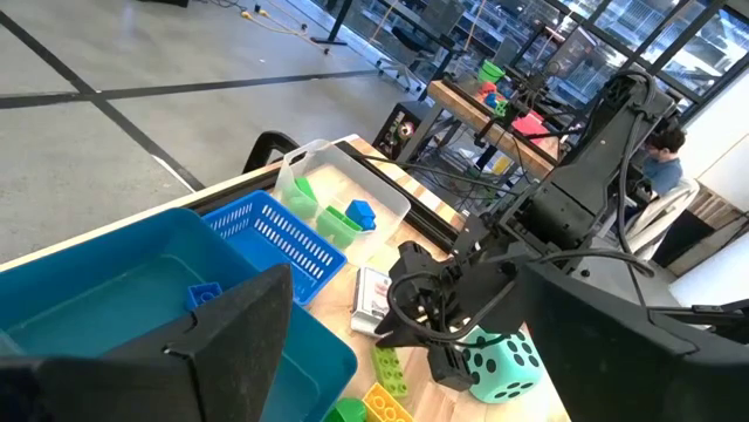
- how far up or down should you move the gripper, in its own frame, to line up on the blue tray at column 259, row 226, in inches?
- 5.4 in down
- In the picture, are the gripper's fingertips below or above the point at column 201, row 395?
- above
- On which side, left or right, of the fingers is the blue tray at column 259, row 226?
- left
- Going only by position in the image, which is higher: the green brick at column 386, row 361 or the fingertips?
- the fingertips
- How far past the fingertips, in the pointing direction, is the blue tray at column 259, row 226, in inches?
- 15.2 in
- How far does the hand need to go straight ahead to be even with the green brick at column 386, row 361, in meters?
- 0.281 m
